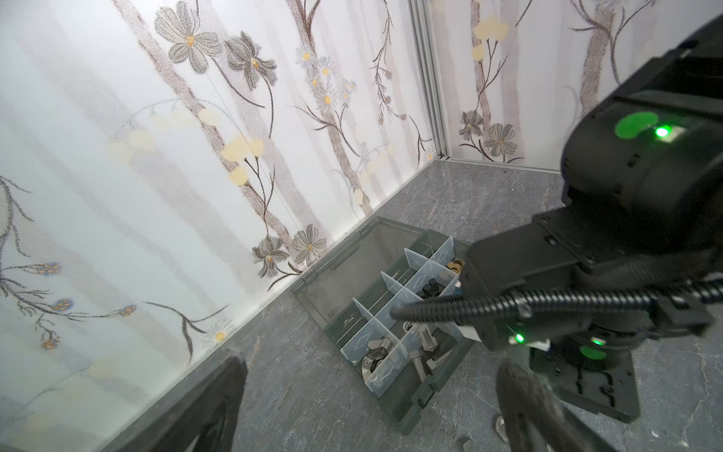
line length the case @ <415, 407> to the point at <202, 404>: 32.6 centimeters.
